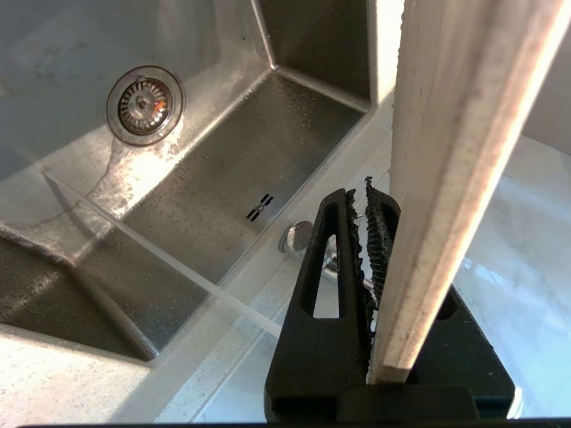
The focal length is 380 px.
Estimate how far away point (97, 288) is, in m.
0.536
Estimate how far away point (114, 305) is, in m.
0.523
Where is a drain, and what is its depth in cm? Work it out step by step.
Position in the image: (146, 98)
Opposite edges: (145, 66), (145, 145)
Size in pixels = 145 - 66 = 79 px
Real size ≈ 11.1 cm
Distance from the camera = focal length * real size / size in pixels = 380 * 11.1 / 79 = 53.4 cm
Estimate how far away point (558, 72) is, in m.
0.592
